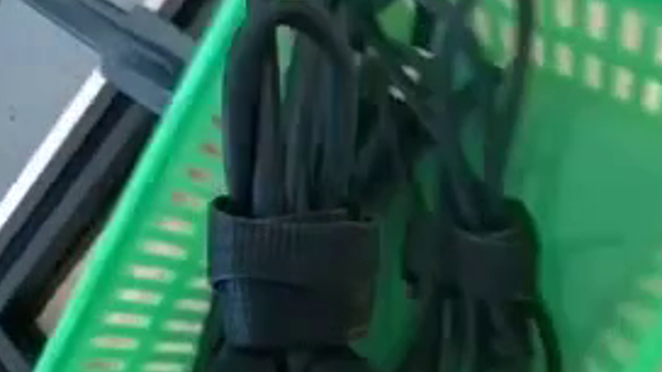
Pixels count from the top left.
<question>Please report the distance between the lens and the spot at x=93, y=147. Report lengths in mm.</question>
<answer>approximately 239 mm</answer>
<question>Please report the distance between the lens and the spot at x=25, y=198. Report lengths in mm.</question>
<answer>approximately 244 mm</answer>
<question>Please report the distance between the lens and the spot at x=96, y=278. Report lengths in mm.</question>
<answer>approximately 184 mm</answer>
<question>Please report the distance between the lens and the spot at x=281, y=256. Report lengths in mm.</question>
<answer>approximately 99 mm</answer>
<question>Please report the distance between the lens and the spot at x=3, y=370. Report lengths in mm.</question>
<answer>approximately 240 mm</answer>
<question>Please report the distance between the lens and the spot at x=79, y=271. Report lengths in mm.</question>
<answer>approximately 250 mm</answer>
